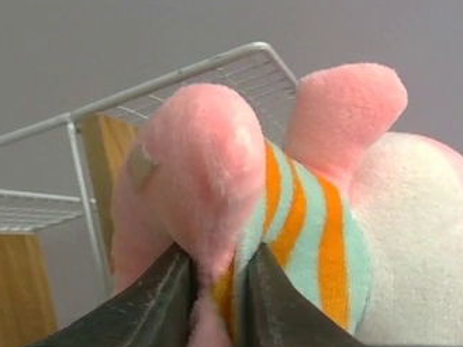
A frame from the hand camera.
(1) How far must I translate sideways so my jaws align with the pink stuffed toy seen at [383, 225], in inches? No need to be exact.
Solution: right: 2 in
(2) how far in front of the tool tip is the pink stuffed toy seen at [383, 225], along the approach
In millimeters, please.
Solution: 17 mm
